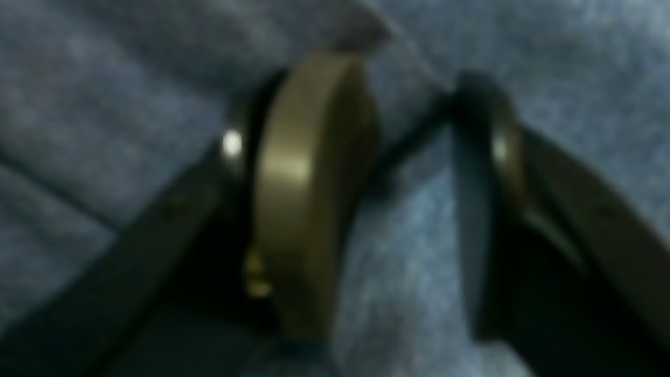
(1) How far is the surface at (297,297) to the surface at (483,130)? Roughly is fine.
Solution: 35 mm
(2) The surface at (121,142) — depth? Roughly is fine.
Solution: 115 mm
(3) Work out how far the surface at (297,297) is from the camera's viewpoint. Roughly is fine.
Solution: 90 mm
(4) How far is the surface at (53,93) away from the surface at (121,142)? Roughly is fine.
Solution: 15 mm
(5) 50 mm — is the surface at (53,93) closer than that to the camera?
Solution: no
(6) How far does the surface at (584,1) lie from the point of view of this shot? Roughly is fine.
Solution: 97 mm
